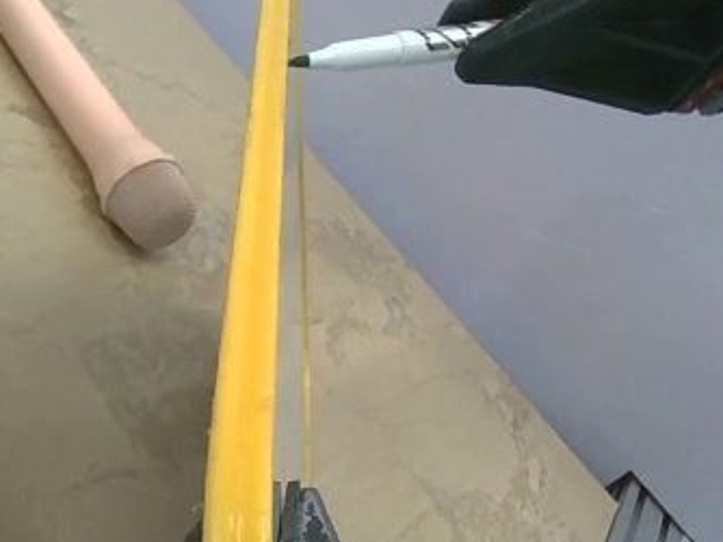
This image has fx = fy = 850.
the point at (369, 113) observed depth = 769 millimeters
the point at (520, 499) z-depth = 579 millimeters
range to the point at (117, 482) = 348 millimeters
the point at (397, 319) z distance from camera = 638 millimeters
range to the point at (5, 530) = 296 millimeters
